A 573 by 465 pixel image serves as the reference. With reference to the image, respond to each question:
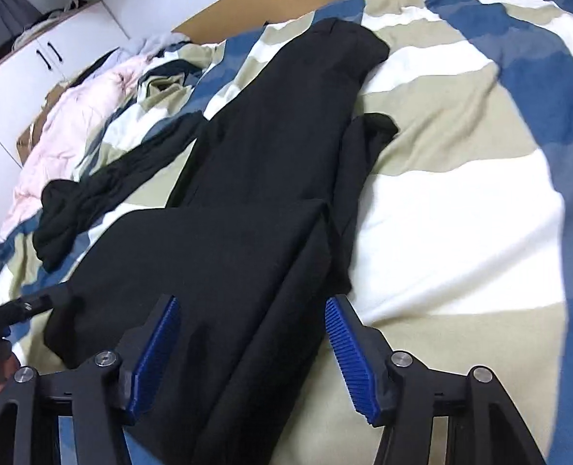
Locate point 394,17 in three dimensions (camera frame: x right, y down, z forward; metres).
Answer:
(0.253, -0.460, 0.493)

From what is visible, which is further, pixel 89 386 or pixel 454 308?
pixel 454 308

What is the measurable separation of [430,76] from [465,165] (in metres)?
0.163

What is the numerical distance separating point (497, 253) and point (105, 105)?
3.147ft

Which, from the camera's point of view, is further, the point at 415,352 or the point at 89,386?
the point at 415,352

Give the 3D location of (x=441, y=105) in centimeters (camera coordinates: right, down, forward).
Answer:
(15.3, -11.9, 24.1)

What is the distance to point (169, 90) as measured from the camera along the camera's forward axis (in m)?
0.696

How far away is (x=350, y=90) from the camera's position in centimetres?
27.3

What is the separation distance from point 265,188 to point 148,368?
0.596 feet

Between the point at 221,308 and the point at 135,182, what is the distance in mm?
368

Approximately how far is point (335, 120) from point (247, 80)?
0.373 m

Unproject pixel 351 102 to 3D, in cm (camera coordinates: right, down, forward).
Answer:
(6.6, -12.4, 26.3)

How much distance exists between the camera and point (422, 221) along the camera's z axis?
0.584 ft

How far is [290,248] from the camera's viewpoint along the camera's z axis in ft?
0.484

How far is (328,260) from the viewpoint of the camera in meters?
0.152

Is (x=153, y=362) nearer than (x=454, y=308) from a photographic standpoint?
Yes

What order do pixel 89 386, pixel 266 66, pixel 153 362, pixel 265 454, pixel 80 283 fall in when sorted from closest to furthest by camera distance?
pixel 89 386 → pixel 153 362 → pixel 265 454 → pixel 80 283 → pixel 266 66

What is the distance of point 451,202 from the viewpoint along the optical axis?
0.578 feet

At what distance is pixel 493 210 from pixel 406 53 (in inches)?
12.43

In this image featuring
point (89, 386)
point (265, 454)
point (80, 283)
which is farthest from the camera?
point (80, 283)

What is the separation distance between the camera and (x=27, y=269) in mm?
424

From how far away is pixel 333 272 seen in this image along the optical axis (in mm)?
162

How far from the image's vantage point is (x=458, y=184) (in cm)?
18.2
